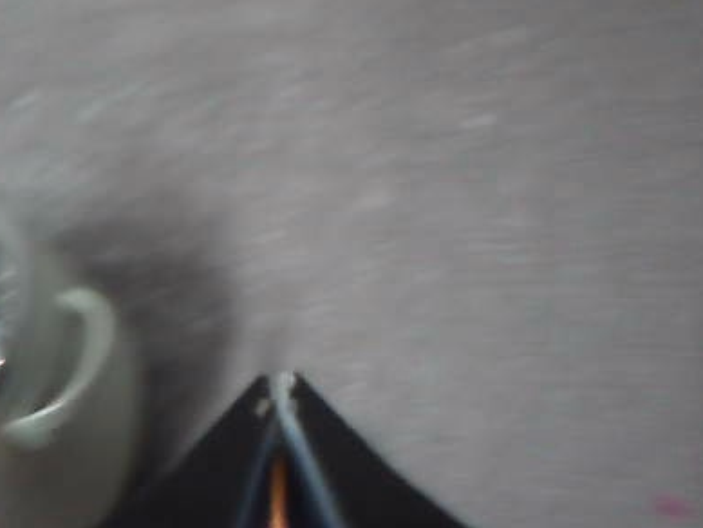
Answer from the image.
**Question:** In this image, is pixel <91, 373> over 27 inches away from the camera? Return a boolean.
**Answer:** false

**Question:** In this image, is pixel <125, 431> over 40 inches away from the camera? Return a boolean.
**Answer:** false

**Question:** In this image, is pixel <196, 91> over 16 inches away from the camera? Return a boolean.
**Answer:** true

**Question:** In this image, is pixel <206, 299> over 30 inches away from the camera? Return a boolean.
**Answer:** false

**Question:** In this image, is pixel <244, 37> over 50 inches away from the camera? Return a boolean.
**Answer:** false

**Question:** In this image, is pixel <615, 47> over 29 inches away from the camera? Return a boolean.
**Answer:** false

